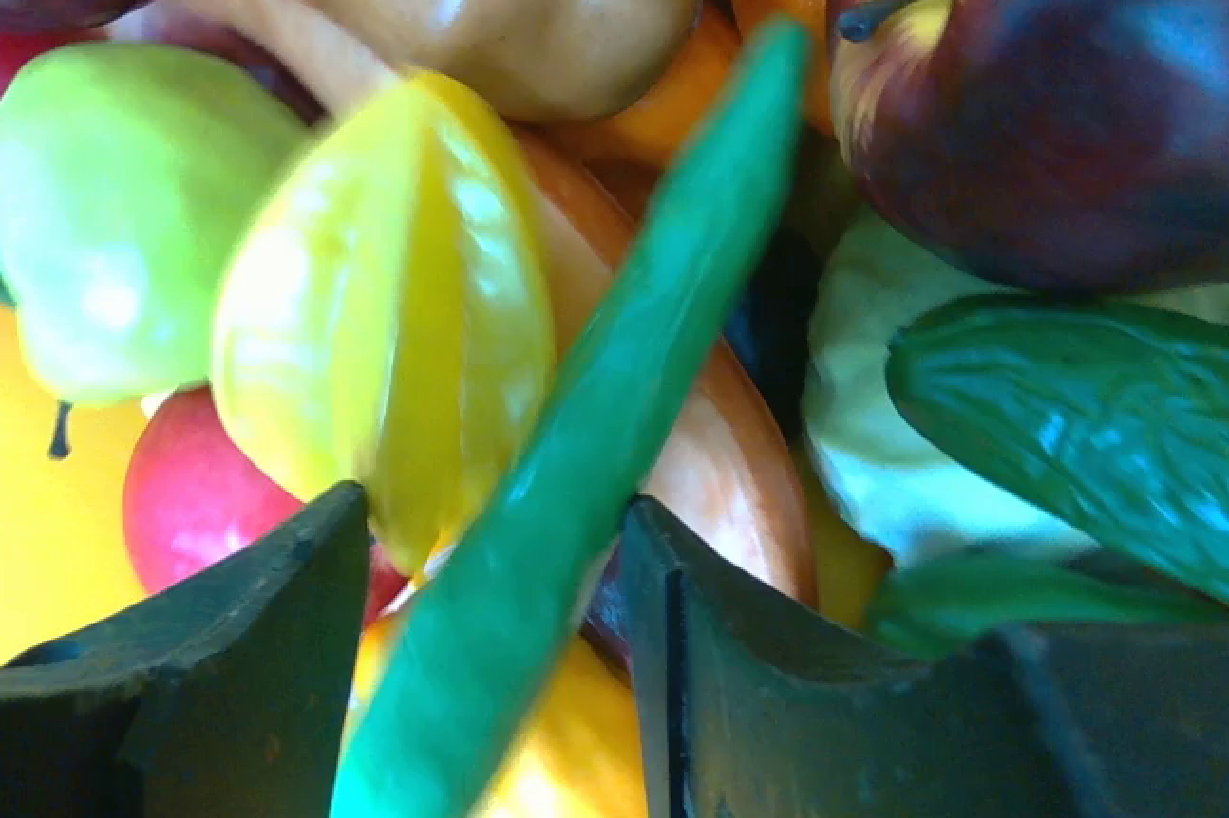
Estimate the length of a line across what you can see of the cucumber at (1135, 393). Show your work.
Physical size ≈ 3.3 cm
Edge pixels: (1102, 543), (1154, 309)
Apparent size = sqrt((1154 - 1102)^2 + (543 - 309)^2) = 240 px
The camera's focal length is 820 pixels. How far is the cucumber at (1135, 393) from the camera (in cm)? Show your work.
Depth = focal length * physical size / apparent size = 820 * 3.3 / 240 = 11.3 cm
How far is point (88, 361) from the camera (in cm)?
16.3
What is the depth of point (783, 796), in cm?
5.8
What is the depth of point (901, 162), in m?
0.11
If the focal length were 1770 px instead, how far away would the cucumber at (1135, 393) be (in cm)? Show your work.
Depth = focal length * physical size / apparent size = 1770 * 3.3 / 240 = 24.3 cm
